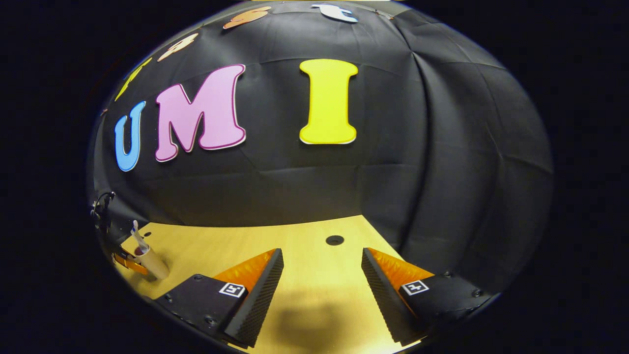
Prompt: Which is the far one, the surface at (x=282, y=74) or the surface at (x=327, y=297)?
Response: the surface at (x=282, y=74)

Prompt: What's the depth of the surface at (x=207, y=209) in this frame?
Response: 47.8 cm

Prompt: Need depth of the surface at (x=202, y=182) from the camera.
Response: 42.9 cm

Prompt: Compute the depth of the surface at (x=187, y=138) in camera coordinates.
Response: 35.5 cm

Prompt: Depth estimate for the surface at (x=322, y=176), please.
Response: 48.9 cm

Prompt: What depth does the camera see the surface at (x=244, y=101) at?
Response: 36.5 cm

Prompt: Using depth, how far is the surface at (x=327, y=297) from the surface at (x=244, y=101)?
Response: 56.7 cm

